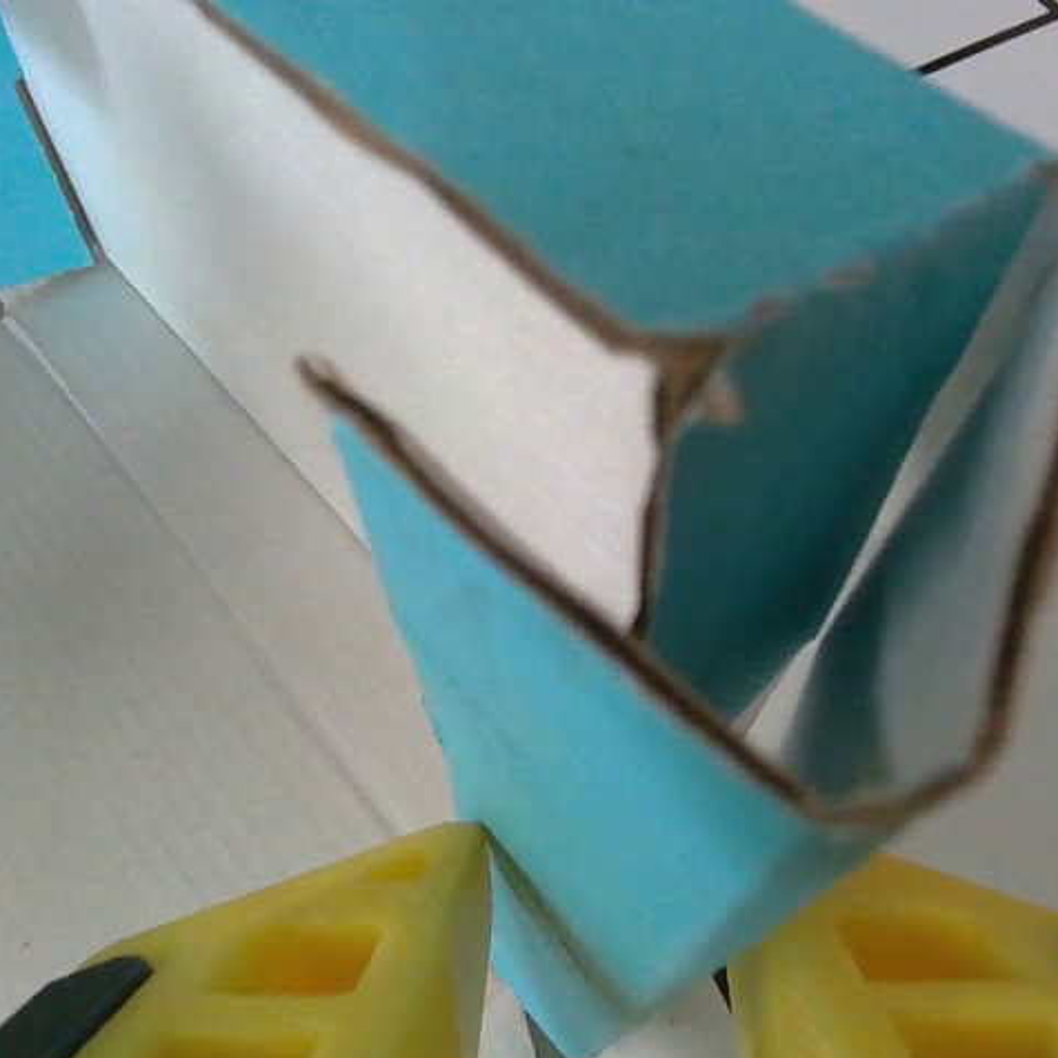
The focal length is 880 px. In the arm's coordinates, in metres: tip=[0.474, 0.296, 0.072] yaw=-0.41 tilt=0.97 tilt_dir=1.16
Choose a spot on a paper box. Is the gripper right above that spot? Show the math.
Paper box: at (701, 321)
Going straight down, the gripper lands at: (603, 866)
Offset right in the image ≈ 0.005 m
Offset up in the image ≈ 0.013 m
Image right, in the arm's axes = (cos(yaw), sin(yaw)) = (cos(-0.41), sin(-0.41)) = (0.917, -0.399)
Image up, in the arm's axes = (-sin(yaw), cos(yaw)) = (0.399, 0.917)
Move = offset right * image right + offset up * image up = 0.005 * (0.917, -0.399) + 0.013 * (0.399, 0.917) = (0.010, 0.010) m
Target = tip + move = (0.474, 0.296) + (0.010, 0.010) = (0.484, 0.306) m
Distance to move = sqrt(0.010^2 + 0.010^2) = 0.014 m
Lined up (within 0.02 m)? 0.014 < 0.02, so yes
